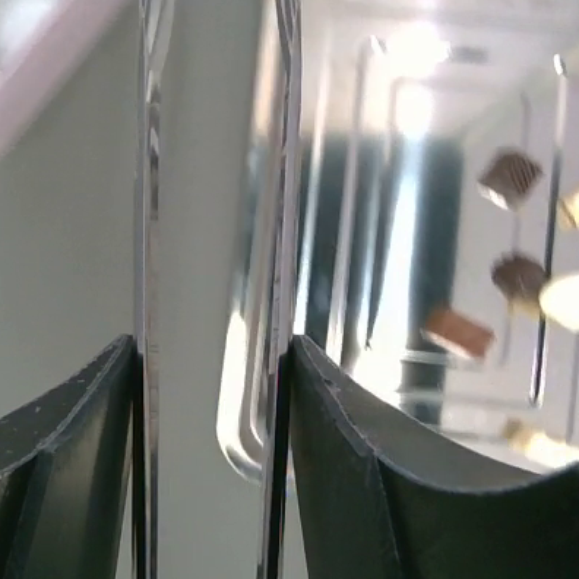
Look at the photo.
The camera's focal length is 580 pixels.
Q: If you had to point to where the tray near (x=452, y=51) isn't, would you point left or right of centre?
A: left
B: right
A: A
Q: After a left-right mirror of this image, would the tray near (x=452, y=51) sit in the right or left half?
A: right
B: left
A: B
